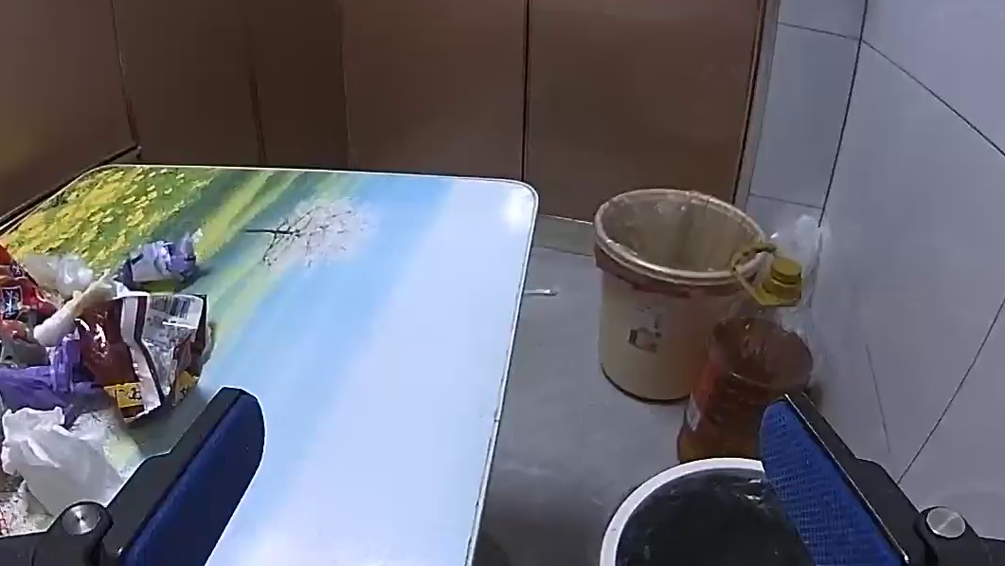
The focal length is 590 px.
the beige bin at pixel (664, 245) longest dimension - 35.1 centimetres
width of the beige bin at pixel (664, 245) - 19.7 centimetres
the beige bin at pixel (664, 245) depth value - 100.2 centimetres
